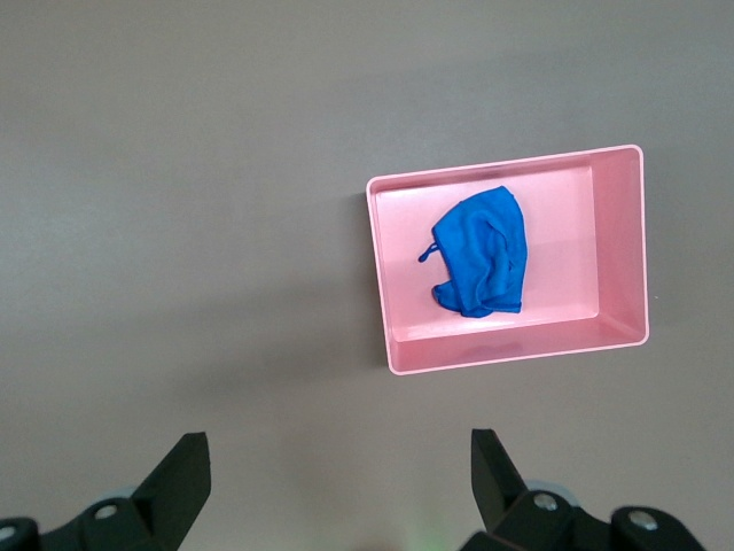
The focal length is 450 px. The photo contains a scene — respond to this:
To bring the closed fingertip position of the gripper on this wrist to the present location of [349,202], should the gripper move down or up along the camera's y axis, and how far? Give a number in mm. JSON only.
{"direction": "up", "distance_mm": 162}

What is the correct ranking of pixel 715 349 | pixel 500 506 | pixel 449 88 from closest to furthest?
1. pixel 500 506
2. pixel 449 88
3. pixel 715 349

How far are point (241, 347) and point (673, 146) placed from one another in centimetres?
65.9

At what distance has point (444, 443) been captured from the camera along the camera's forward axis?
66.4 cm

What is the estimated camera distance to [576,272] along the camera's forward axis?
621 mm

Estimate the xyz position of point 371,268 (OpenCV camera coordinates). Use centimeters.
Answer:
(0.2, -1.3, 62.3)

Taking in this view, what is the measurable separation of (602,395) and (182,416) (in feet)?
2.05

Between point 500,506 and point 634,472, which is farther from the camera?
point 634,472

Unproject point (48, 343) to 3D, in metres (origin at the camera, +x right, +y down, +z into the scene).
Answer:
(-0.469, 0.097, 0.642)

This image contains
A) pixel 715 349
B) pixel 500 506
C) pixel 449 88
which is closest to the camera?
pixel 500 506

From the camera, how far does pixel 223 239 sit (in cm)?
61.7

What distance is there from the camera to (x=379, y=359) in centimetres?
64.4

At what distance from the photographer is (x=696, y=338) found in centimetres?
63.5

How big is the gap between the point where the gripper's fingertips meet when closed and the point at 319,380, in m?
0.50

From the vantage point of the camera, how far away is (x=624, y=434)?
0.66 metres

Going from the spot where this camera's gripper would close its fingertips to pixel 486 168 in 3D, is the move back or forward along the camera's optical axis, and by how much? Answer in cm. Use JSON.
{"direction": "forward", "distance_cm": 36.6}

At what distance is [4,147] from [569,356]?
84.1cm

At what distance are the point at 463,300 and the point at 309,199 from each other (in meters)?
0.25

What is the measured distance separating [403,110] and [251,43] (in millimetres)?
216

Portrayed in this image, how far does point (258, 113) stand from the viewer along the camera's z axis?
590 millimetres

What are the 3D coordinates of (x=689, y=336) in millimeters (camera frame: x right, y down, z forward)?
(462, 86, 635)

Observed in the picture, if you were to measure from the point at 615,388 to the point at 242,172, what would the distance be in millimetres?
618

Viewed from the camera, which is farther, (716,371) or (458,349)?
(716,371)

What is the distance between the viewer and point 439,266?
2.037 feet

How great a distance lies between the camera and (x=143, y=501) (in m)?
0.11

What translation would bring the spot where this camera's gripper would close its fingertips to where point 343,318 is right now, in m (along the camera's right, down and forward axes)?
(-0.027, -0.001, 0.471)
